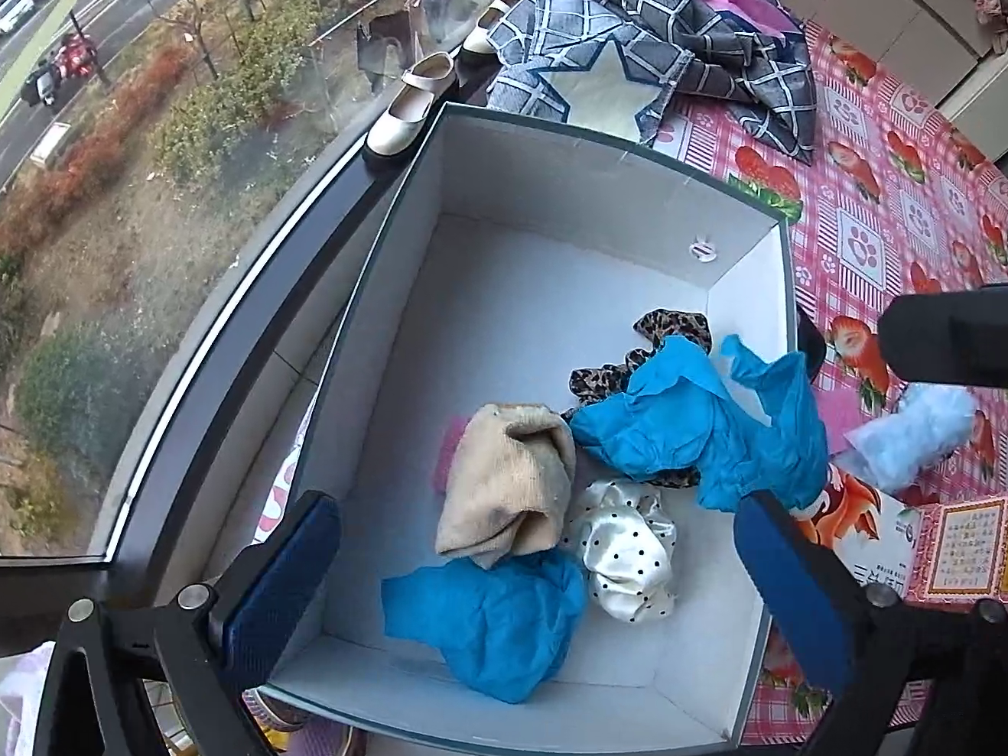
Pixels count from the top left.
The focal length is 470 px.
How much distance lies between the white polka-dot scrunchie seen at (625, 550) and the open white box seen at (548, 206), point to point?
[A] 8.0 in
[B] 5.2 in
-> A
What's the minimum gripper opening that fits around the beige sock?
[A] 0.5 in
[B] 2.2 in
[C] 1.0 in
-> B
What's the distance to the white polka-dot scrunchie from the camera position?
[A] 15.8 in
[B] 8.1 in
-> B
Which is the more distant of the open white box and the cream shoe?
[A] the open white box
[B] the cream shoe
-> B
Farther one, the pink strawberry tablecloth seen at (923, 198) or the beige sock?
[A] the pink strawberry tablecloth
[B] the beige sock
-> A
